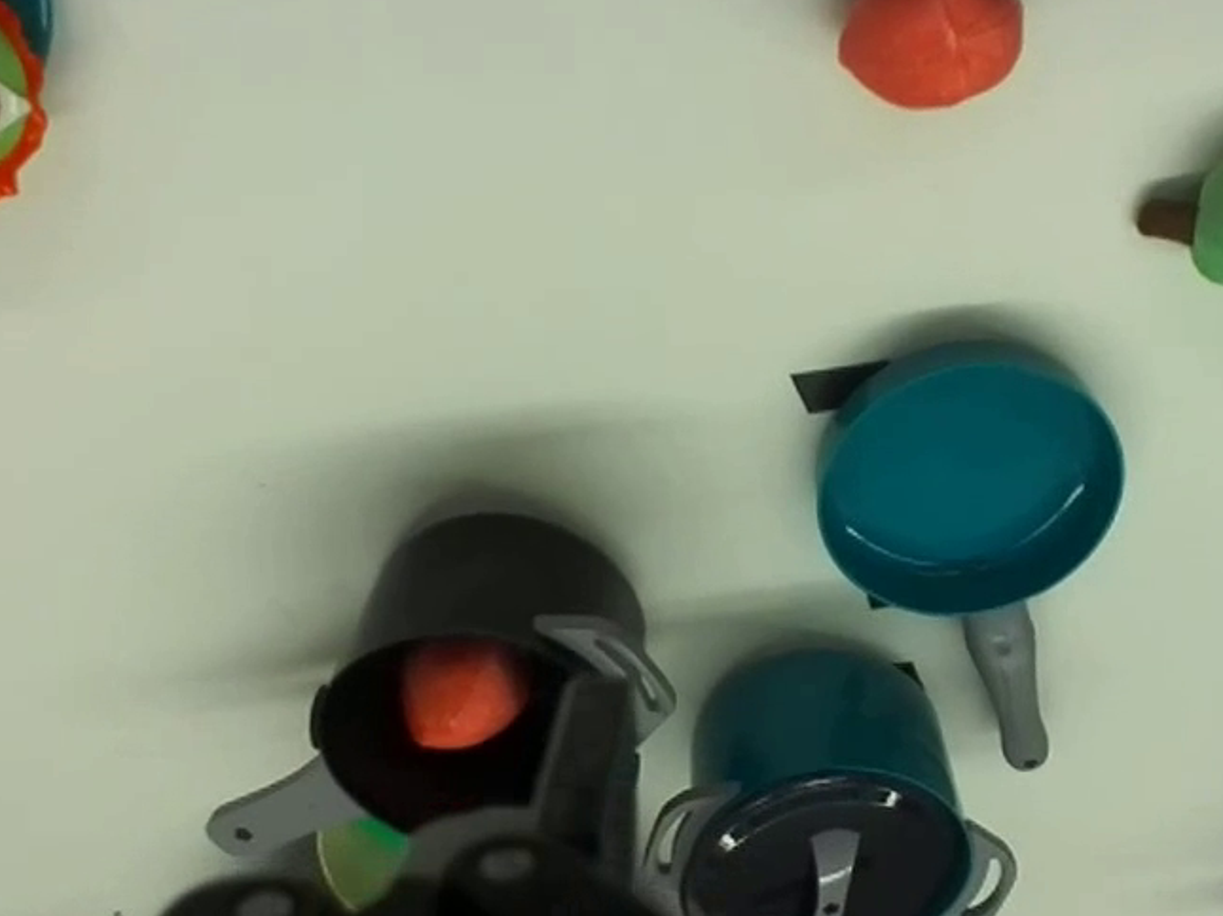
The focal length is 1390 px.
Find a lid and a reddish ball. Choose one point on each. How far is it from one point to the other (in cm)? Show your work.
Lid: at (823, 863), depth ≈ 52.4 cm
Reddish ball: at (931, 25), depth ≈ 39.2 cm
Offset in the image plane ≈ 26.7 cm
Depth offset = 52.4 - 39.2 = 13.2 cm
Straight-line distance = √(offset in the image plane² + depth offset²) = √(26.7² + 13.2²) = 29.8 cm
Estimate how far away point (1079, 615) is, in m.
0.582
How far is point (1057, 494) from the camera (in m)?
0.536
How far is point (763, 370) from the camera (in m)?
0.507
